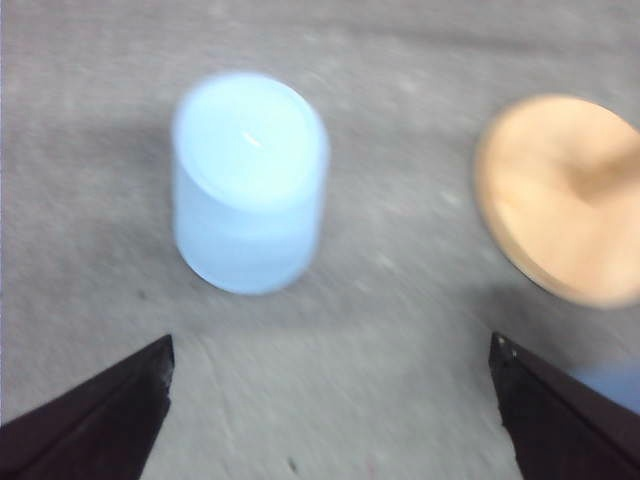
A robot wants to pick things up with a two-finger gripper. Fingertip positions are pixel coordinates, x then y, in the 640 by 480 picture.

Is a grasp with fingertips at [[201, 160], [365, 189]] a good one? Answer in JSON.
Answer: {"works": false, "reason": "finger_hits_object"}

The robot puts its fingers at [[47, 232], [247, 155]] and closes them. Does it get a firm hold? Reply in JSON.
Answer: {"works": false, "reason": "finger_hits_object"}

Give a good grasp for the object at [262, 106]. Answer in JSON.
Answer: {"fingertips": [[155, 181], [338, 192]]}

